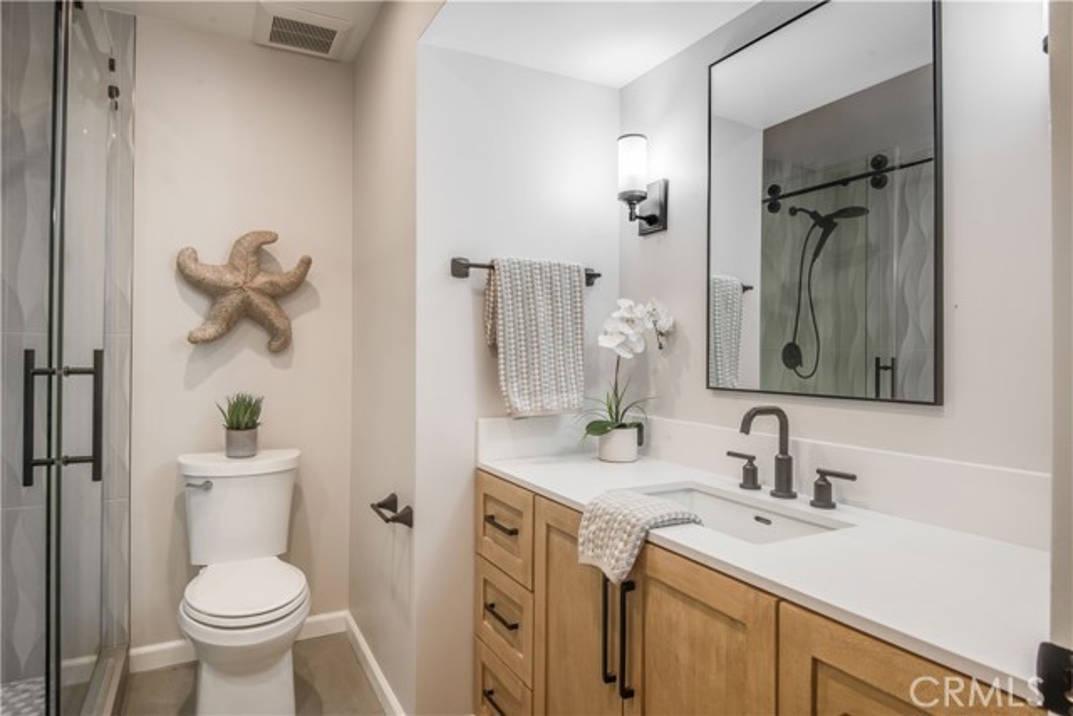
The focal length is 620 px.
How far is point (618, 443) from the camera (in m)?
1.961
